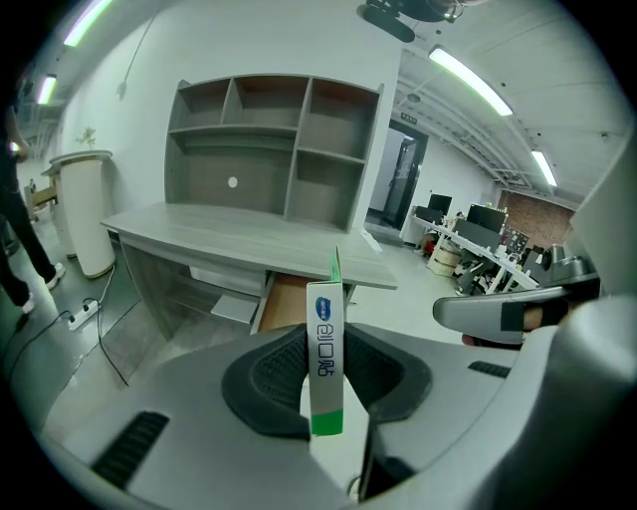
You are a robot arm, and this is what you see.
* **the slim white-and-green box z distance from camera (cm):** 8.7
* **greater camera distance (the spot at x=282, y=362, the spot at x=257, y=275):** spot at x=257, y=275
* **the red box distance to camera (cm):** not in frame
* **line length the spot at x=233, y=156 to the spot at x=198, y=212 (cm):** 29.1
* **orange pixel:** orange not visible
